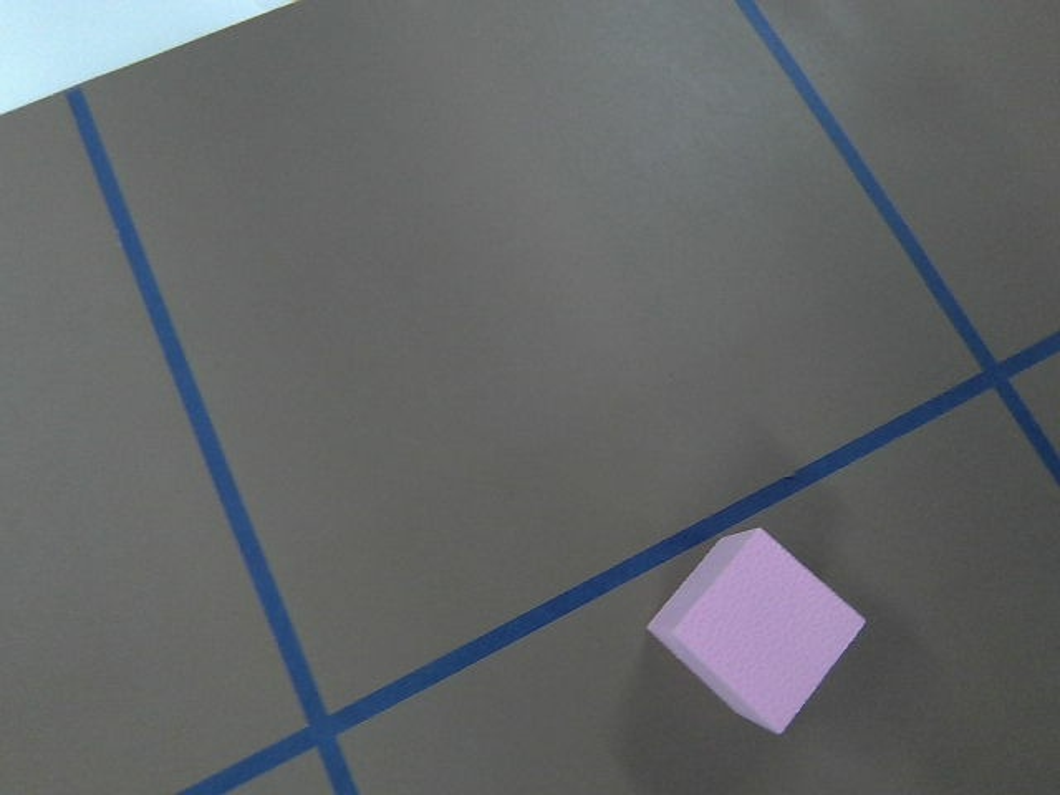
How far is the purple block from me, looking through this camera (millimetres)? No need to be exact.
~340 millimetres
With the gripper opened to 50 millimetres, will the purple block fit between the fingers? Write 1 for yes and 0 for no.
0
